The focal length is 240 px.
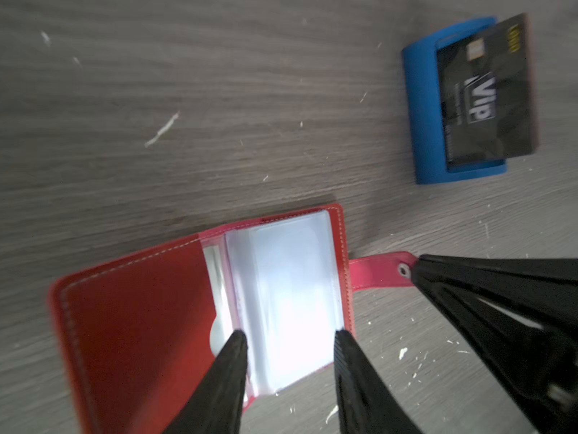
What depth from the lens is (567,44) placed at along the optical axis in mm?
325

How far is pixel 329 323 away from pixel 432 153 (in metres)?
0.15

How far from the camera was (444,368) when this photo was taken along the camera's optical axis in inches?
9.38

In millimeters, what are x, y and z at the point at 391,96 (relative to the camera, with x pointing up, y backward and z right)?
(90, -192, 82)

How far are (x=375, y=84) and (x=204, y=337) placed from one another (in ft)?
0.65

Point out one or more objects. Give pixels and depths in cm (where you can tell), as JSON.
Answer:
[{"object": "blue rack", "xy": [421, 113], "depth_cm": 19.4}, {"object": "card holder", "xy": [139, 319]}, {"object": "clear pockets", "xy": [289, 285]}]

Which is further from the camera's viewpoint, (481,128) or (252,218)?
(481,128)

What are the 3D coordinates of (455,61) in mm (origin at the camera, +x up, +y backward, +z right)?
(109, -179, 124)

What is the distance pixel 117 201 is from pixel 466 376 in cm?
33.8

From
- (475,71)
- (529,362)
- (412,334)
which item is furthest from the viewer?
(412,334)

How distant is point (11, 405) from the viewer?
0.11m

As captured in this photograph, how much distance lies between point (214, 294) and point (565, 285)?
15.1cm

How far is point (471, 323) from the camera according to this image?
12.4 cm

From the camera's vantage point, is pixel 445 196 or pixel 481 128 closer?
pixel 481 128

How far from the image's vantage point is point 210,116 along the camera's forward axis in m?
0.14

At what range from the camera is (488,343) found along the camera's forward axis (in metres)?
0.12

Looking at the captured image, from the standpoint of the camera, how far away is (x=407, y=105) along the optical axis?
0.657ft

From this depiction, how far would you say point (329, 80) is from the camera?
0.545 ft
